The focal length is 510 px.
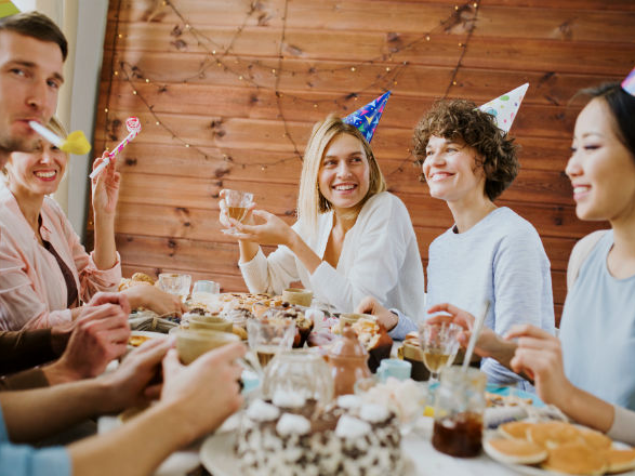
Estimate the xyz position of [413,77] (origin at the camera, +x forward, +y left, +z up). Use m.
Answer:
(3.45, -0.65, 1.08)

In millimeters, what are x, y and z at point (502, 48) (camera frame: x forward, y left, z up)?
(3407, -1224, 1258)

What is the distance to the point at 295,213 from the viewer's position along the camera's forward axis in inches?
139

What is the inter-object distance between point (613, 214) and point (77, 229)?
11.4ft

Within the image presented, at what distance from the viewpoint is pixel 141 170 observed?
12.1ft

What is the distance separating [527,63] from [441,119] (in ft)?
5.58

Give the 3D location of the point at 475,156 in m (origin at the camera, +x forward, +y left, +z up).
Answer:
(2.08, -0.64, 0.33)

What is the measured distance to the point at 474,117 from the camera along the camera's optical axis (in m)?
2.08

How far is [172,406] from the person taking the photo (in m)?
0.71

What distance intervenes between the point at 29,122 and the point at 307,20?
8.54 ft

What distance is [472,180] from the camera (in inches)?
81.3

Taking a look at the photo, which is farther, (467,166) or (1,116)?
(467,166)

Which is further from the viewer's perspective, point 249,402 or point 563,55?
point 563,55

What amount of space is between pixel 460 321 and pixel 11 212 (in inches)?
54.8

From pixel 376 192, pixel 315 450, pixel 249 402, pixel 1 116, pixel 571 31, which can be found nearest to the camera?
pixel 315 450

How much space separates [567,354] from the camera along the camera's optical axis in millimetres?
1288

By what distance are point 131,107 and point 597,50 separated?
321 centimetres

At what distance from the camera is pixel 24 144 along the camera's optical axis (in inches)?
50.4

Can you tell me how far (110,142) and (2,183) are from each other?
6.74 feet

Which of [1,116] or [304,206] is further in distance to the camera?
[304,206]

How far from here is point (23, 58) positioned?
1.38 metres

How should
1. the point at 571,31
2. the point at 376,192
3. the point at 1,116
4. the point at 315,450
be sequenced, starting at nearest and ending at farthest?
the point at 315,450 → the point at 1,116 → the point at 376,192 → the point at 571,31

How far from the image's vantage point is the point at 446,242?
2.14 metres
